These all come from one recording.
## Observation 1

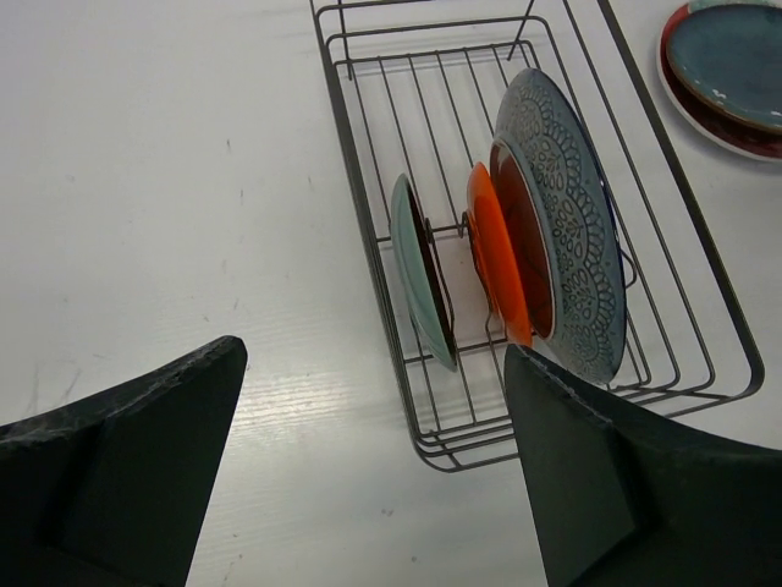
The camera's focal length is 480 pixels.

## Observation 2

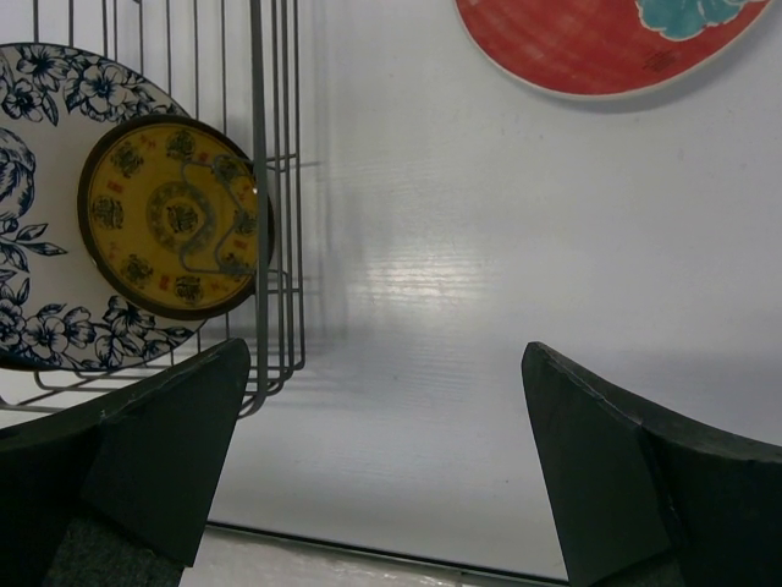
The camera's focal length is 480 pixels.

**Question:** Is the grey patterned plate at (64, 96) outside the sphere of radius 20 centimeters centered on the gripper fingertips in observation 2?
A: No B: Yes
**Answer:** B

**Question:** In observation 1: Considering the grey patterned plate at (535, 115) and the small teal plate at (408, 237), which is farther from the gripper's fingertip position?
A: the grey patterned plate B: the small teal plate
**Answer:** A

